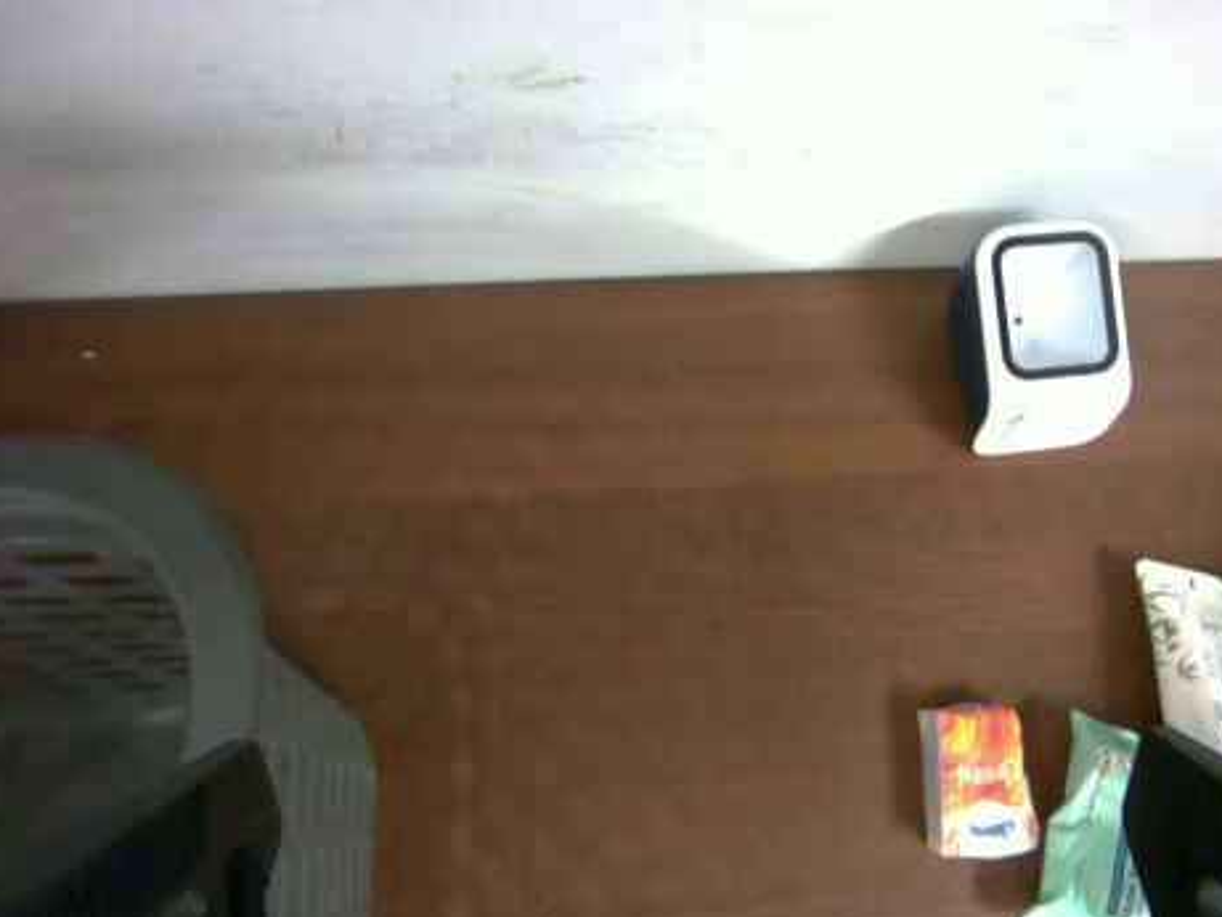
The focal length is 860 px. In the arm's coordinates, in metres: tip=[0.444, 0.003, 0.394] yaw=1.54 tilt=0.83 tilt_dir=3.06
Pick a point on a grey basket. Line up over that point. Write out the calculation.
Grey basket: at (54, 581)
Where the gripper would land: (653, 810)
Error right in the image ≈ -0.203 m
Error up in the image ≈ 0.066 m
Image right, in the arm's axes = (cos(yaw), sin(yaw)) = (cos(1.54), sin(1.54)) = (0.031, 1.000)
Image up, in the arm's axes = (-sin(yaw), cos(yaw)) = (-1.000, 0.031)
Move = error right * image right + error up * image up = -0.203 * (0.031, 1.000) + 0.066 * (-1.000, 0.031) = (-0.072, -0.201) m
Goal = tip + move = (0.444, 0.003) + (-0.072, -0.201) = (0.372, -0.198) m
Distance to move = sqrt((-0.072)^2 + (-0.201)^2) = 0.214 m
Lined up before moving (within 0.02 m)? 0.214 >= 0.02, so no
